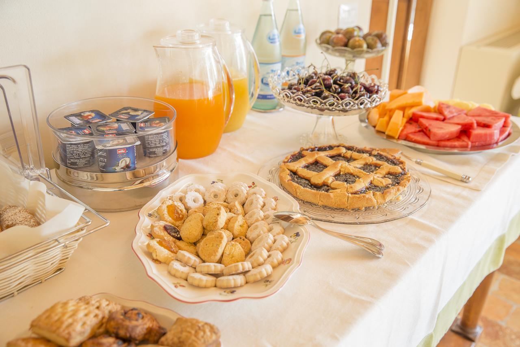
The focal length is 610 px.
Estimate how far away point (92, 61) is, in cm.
128.2
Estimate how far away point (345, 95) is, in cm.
132.0
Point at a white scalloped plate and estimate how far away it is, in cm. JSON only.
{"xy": [216, 293], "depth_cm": 87.5}
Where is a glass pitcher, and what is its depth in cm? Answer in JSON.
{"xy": [195, 90], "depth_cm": 127.2}
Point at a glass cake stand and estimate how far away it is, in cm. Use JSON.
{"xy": [359, 215], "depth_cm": 111.8}
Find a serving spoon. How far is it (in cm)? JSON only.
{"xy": [347, 238], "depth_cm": 102.6}
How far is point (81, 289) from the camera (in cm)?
94.5
